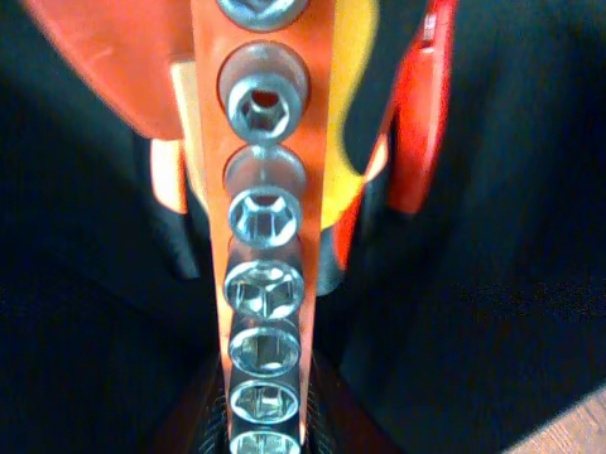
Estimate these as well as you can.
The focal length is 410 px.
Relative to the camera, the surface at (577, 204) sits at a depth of 146 millimetres.
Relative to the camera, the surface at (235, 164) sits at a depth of 60 millimetres.
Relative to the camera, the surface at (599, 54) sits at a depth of 137 millimetres.
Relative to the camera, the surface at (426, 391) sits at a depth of 137 millimetres.
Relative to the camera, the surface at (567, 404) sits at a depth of 112 millimetres.
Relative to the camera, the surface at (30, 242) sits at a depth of 127 millimetres.
